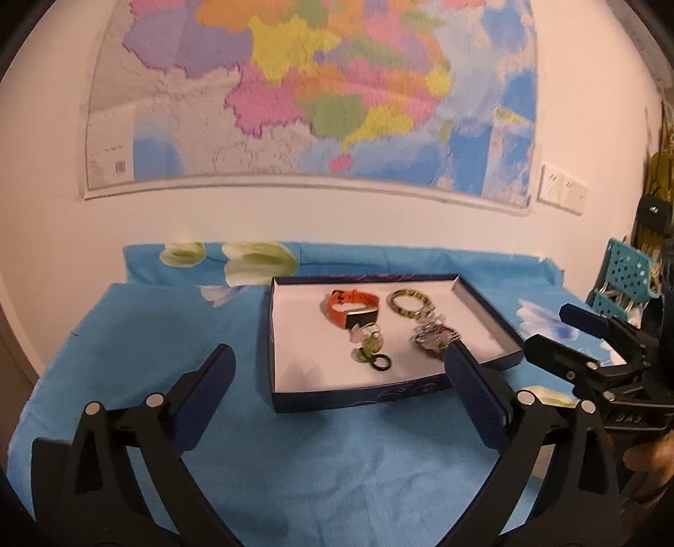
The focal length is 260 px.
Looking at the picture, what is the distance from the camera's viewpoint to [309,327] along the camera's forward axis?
0.30m

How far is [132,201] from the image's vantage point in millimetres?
333

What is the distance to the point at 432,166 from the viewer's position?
15.34 inches

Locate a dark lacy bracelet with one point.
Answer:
(434, 338)

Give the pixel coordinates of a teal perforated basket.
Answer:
(623, 273)

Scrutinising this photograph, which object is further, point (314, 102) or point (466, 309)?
point (466, 309)

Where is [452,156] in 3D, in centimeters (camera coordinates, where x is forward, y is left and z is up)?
(38.4, -19.5, 19.7)

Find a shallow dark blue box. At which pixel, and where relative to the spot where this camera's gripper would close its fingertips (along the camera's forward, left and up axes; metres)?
(362, 397), offset (0.071, -0.020, -0.073)

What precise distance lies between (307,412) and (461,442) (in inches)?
5.51

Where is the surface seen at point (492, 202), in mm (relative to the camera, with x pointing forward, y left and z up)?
(434, -301, 136)

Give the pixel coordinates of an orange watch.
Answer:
(351, 307)

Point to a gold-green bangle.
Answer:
(408, 299)

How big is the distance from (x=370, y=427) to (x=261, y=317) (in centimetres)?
18.0

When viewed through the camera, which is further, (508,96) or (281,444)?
(508,96)

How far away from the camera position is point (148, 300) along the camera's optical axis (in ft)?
0.96

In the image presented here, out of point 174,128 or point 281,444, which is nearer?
point 281,444

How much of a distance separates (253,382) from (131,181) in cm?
39.2

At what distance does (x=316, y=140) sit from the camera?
13.73 inches

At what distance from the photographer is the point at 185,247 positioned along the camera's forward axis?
372 millimetres

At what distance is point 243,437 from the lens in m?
0.17

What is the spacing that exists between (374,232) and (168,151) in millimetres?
371

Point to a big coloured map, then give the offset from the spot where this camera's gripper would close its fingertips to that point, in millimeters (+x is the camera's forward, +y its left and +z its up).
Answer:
(311, 96), offset (185, 40, 290)

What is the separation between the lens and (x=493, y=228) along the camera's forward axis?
0.46 m
